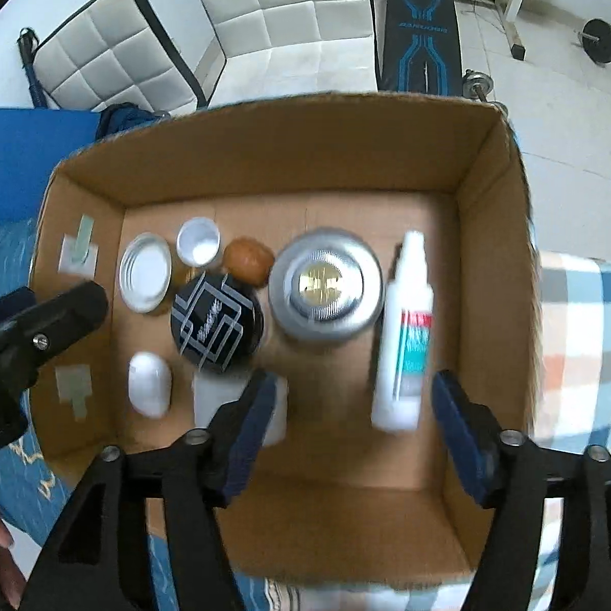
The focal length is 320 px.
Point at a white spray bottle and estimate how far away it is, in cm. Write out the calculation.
Location: (410, 298)
Edge pixels: (394, 431), (417, 231)
Size in the image = √((417 − 394)² + (431 − 231)²) = 201 px
Physical size ≈ 12.3 cm
Depth = focal length × physical size / size in the image = 320 × 12.3 / 201 = 19.6 cm
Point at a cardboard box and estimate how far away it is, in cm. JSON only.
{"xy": [348, 501], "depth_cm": 18.5}
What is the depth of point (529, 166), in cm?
92.6
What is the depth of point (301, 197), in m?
0.218
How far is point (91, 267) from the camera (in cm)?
20.7
